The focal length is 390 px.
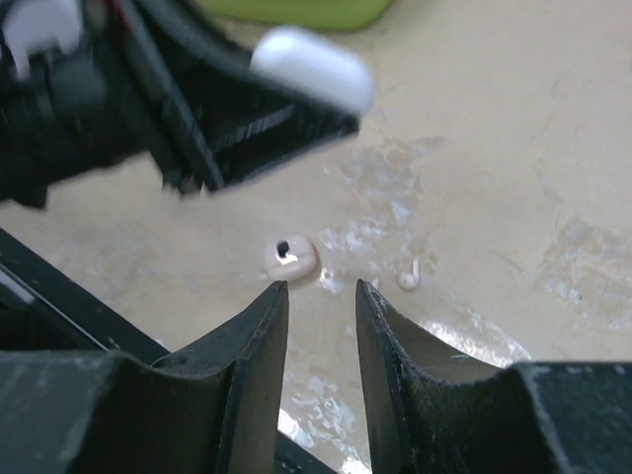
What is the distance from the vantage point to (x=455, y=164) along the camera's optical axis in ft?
1.326

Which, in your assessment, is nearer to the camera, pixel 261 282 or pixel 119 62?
pixel 119 62

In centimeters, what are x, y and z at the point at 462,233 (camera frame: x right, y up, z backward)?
(13.4, 0.9, -37.4)

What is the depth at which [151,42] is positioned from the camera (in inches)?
6.20

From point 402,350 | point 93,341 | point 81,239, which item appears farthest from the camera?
point 81,239

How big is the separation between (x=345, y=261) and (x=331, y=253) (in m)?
0.017

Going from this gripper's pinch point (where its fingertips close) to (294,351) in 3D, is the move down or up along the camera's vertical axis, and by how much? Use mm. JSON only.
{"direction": "down", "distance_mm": 85}

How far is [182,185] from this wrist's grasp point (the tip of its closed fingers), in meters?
0.093

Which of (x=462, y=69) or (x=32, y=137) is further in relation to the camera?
(x=462, y=69)

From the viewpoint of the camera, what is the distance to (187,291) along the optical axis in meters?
0.422

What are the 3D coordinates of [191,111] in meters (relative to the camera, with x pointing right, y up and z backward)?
(-0.061, 0.061, -0.178)

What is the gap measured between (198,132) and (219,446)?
152 millimetres

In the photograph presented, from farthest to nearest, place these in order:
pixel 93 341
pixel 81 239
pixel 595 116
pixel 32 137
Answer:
pixel 81 239 → pixel 93 341 → pixel 595 116 → pixel 32 137

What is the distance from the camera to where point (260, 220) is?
43.5 cm

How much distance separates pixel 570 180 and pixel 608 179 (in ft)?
0.106

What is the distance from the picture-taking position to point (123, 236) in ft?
1.551

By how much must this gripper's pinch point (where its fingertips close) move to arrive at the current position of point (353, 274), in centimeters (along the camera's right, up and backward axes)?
(3.0, -1.3, -23.5)

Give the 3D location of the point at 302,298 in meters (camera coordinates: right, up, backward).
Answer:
(-0.021, -0.055, -0.388)

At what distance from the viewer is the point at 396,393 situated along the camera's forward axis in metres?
0.065

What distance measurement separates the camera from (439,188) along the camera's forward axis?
1.306ft

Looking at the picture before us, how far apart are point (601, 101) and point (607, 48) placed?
7.1 cm

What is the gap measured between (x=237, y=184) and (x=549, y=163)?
326mm

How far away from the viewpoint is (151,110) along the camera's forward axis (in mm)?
174

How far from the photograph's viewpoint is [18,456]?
2.9 cm

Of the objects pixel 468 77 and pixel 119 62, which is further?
pixel 468 77

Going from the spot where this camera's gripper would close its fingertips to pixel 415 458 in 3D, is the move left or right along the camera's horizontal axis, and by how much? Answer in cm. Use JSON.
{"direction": "right", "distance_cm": 1.7}

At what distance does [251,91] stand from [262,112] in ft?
0.037
